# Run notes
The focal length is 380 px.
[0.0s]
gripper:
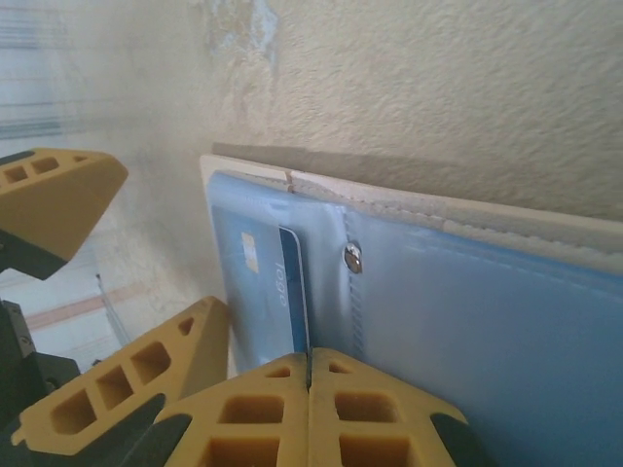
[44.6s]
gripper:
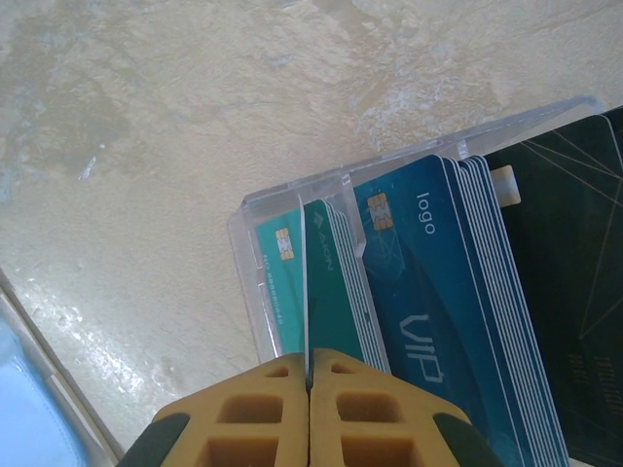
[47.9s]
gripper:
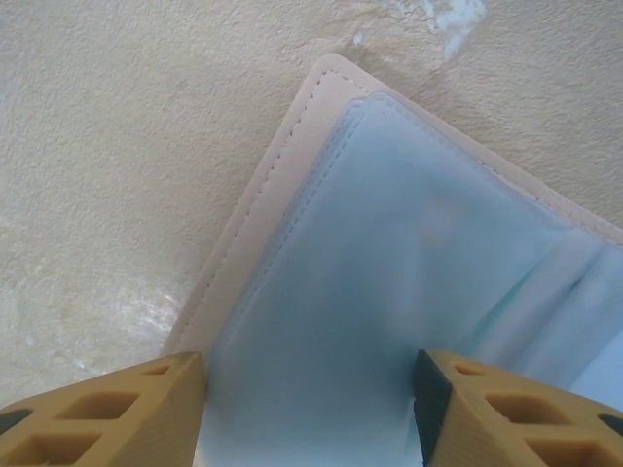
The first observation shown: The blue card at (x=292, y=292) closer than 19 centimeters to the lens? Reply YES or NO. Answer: YES
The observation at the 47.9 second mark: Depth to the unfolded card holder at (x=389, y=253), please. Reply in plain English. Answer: Around 9.0 centimeters.
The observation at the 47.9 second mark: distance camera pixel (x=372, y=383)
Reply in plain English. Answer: Roughly 9.6 centimeters.
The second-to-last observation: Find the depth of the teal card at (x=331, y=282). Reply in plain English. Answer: That's 11.7 centimeters.
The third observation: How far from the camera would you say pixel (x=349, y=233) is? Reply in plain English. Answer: Somewhere near 9.1 centimeters.
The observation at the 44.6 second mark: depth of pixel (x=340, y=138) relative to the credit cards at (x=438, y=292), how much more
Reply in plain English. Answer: Depth difference is 5.9 centimeters.
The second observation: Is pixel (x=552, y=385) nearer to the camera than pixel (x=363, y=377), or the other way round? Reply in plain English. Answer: Pixel (x=363, y=377), I think.
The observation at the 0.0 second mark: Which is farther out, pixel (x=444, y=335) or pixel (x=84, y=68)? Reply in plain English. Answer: The more distant is pixel (x=84, y=68).
